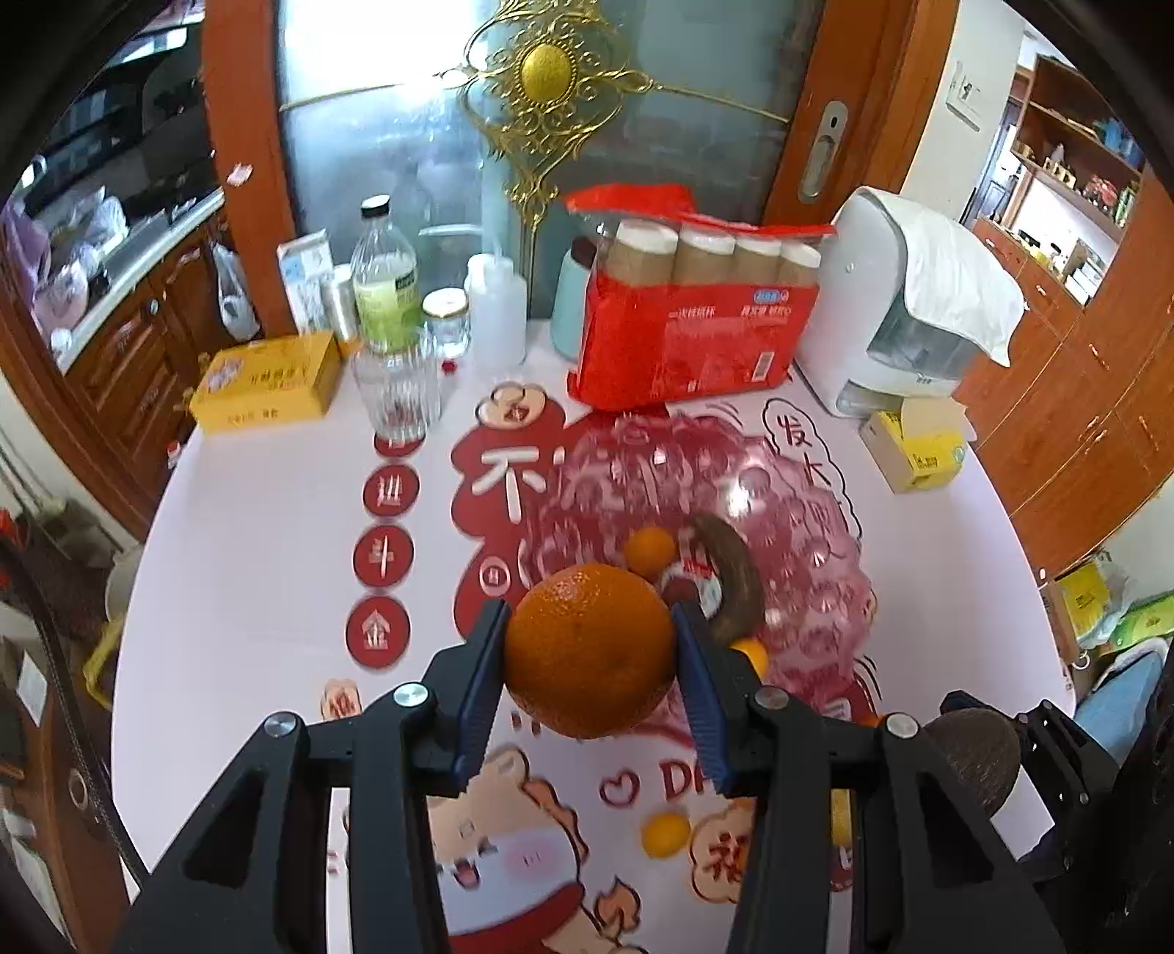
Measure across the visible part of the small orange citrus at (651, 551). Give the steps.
Physical span ≈ 4.0 cm
Edge pixels: (629, 536), (670, 565)
Apparent span = √((670 - 629)² + (565 - 536)²) = 50 px
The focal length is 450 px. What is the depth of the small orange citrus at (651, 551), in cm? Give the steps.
Distance from the camera = focal length × physical span / apparent span = 450 × 4.0 / 50 = 36.0 cm
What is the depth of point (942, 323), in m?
0.348
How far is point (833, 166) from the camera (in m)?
0.402
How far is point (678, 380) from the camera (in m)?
0.460
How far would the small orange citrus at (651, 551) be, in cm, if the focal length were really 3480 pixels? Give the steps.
Distance from the camera = focal length × physical span / apparent span = 3480 × 4.0 / 50 = 278.4 cm
